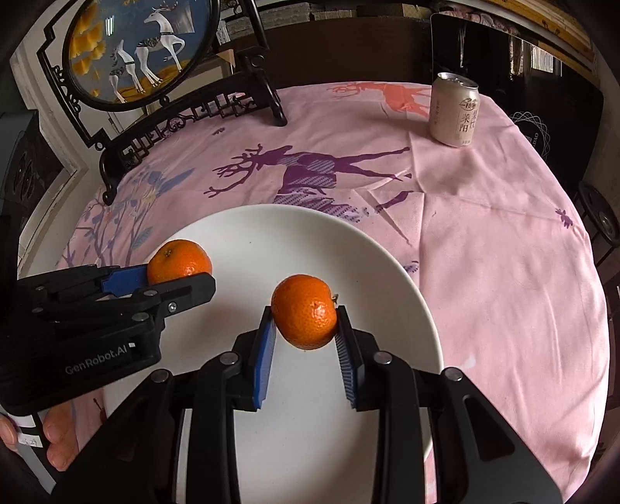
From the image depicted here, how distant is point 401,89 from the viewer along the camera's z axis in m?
0.355

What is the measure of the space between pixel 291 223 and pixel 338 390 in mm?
121

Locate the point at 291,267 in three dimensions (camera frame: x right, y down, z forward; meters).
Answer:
(-0.011, 0.011, 0.178)

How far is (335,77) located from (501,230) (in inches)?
36.65

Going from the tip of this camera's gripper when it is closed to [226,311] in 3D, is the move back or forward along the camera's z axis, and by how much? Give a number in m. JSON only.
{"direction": "forward", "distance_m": 0.043}

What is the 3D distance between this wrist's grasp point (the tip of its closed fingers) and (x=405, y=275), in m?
0.062

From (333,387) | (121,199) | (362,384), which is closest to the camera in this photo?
(362,384)

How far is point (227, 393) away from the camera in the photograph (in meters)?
0.060

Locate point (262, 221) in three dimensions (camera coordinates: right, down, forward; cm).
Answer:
(-3.4, -2.5, 18.3)

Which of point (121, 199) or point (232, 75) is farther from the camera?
point (121, 199)

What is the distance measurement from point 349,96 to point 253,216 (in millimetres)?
329

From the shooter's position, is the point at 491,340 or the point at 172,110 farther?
the point at 172,110

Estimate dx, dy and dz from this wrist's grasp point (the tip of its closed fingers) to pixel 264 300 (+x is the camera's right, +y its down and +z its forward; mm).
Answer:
(-32, -2, 42)

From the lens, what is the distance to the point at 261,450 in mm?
114

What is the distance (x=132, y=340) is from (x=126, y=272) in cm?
9.1

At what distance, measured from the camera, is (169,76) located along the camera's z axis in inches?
10.57

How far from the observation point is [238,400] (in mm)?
62

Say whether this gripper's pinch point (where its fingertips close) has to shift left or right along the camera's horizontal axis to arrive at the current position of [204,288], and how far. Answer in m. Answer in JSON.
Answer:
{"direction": "left", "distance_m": 0.060}

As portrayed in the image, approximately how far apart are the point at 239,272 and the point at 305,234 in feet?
0.199

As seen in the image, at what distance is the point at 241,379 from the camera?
2.69 inches

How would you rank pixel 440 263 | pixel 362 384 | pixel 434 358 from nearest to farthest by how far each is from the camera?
pixel 362 384 < pixel 434 358 < pixel 440 263

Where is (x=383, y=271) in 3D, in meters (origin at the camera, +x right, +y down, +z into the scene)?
(0.047, 0.011, 0.141)

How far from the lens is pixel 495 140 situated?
232 millimetres

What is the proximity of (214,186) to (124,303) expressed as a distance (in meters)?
0.216

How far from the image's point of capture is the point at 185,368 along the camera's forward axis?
0.497ft

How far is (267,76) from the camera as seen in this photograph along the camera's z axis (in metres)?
0.310

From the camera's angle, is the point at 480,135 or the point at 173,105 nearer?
the point at 480,135
